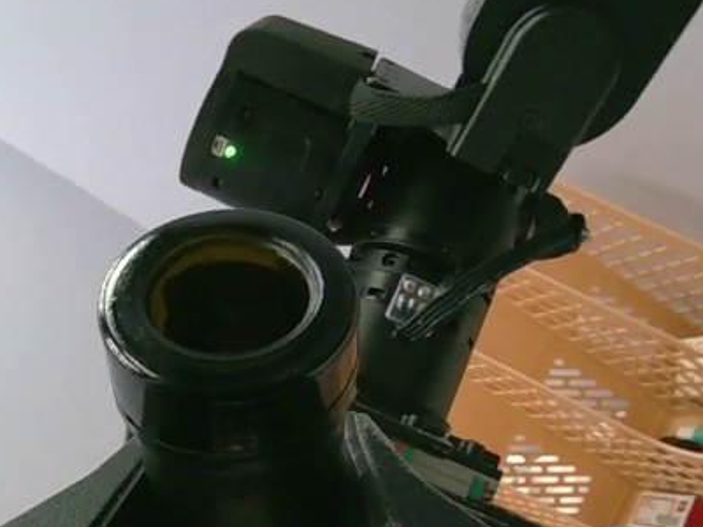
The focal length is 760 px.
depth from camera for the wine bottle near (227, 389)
About 0.083 m

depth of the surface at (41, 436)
About 0.719 m

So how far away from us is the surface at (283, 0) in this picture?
About 0.686 m

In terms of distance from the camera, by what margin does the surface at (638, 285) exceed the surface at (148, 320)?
About 0.620 m

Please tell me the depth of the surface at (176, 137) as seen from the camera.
About 0.815 m

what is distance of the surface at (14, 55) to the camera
About 0.805 m

